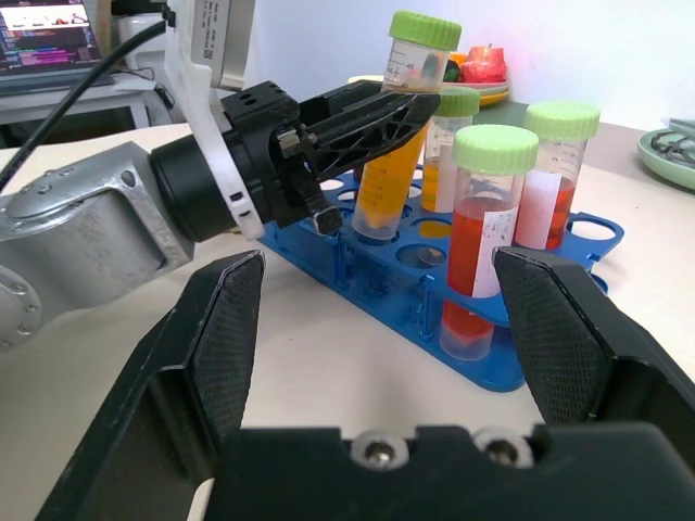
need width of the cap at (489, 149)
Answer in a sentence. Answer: The real-world width of the cap at (489, 149) is close to 1.2 inches.
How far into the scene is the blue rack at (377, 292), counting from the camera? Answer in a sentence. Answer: From the lens, the blue rack at (377, 292) is about 10.3 inches away.
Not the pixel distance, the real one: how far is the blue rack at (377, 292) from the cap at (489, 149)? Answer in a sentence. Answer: A string stretched from the blue rack at (377, 292) to the cap at (489, 149) would measure 4.7 inches.
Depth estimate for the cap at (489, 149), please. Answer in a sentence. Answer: Seen from the camera, the cap at (489, 149) lies at a depth of 6.6 inches.
